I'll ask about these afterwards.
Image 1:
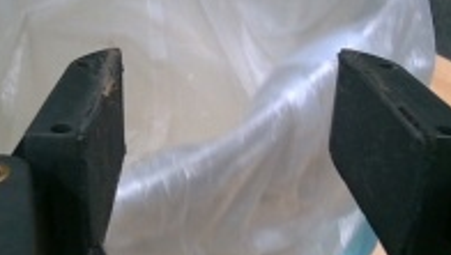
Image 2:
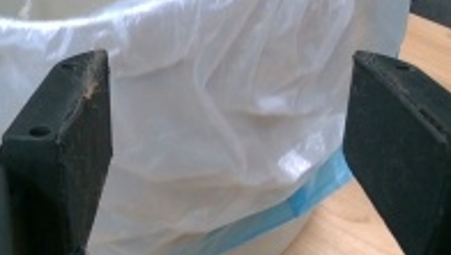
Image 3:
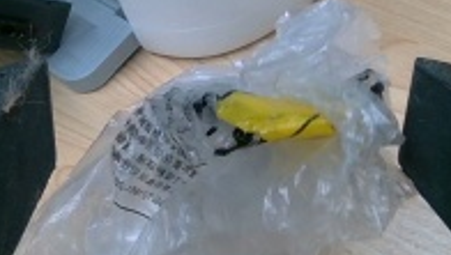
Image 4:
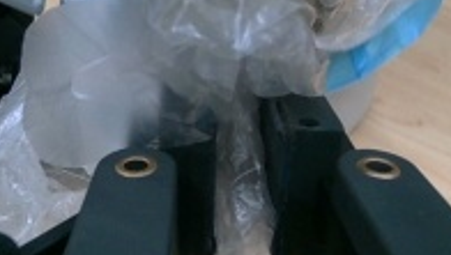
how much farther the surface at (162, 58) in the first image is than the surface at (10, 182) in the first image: 275 mm
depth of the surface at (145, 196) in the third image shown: 93 mm
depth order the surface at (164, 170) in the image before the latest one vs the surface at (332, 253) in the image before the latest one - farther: the surface at (332, 253) in the image before the latest one
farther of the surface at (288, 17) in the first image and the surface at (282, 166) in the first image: the surface at (288, 17) in the first image
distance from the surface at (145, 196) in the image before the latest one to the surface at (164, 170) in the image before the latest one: 6 mm
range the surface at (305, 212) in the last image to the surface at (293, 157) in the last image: 10 mm
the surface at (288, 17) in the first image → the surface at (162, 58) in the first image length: 108 mm
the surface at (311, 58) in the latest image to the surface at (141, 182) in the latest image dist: 39 mm
